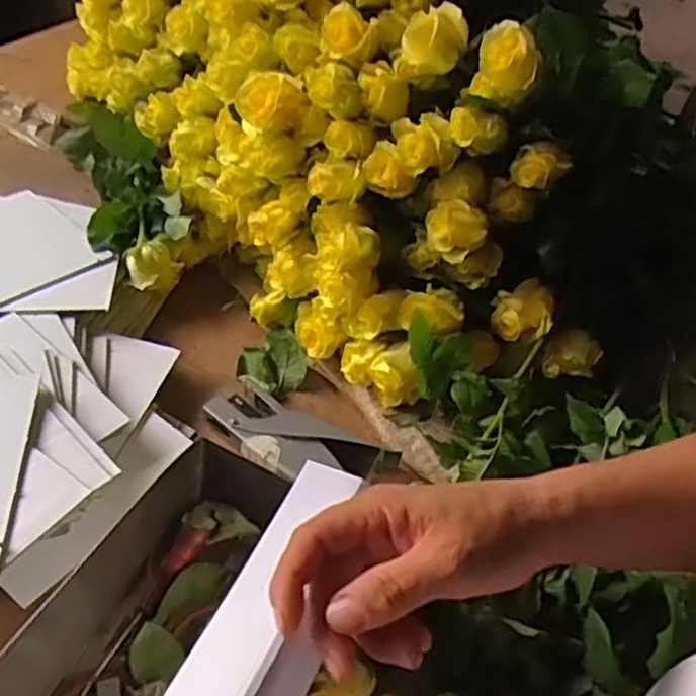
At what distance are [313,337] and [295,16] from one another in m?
0.287

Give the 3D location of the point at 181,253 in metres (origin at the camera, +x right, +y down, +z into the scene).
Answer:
(-0.158, -0.090, 0.671)

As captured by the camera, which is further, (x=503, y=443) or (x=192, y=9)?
(x=192, y=9)

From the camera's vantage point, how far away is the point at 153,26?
0.752 meters

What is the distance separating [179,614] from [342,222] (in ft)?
1.031

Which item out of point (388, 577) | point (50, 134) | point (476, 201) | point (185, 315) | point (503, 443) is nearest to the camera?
point (388, 577)

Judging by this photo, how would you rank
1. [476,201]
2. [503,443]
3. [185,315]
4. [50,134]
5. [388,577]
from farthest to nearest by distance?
1. [50,134]
2. [185,315]
3. [476,201]
4. [503,443]
5. [388,577]

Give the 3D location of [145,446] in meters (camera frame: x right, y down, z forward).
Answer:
(-0.150, 0.073, 0.522)

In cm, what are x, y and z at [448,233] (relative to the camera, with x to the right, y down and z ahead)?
(7.7, -8.8, 54.4)

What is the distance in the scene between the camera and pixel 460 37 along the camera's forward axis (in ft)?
1.755

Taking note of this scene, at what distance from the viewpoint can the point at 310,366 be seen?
2.023 ft

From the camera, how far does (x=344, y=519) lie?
0.292m

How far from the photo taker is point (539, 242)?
0.566 m

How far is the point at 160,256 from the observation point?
0.638 meters

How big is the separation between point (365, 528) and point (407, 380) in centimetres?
27.1

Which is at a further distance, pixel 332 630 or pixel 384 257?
pixel 384 257

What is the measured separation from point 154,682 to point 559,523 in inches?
9.93

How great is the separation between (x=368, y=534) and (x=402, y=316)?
11.22 inches

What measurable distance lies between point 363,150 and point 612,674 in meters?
0.400

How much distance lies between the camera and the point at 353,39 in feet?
1.887

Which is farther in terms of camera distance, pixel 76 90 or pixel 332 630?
pixel 76 90

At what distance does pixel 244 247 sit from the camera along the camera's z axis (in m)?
0.679

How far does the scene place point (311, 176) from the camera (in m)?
0.567
